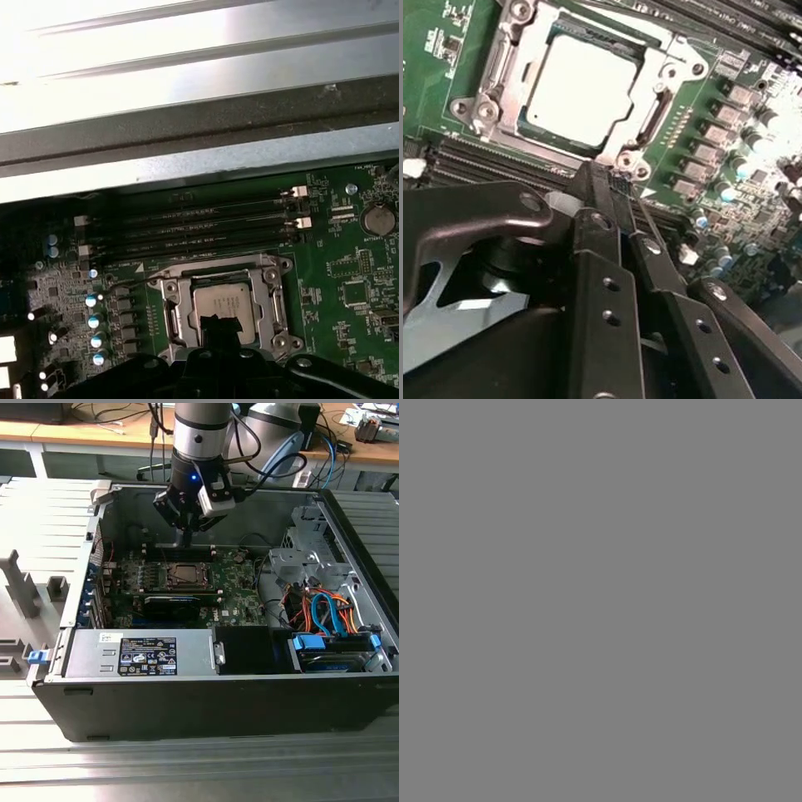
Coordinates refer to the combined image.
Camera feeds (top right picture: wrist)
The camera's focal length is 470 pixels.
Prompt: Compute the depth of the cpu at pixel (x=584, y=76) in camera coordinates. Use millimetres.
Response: About 201 mm

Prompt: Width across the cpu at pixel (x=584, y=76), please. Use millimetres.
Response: About 43 mm

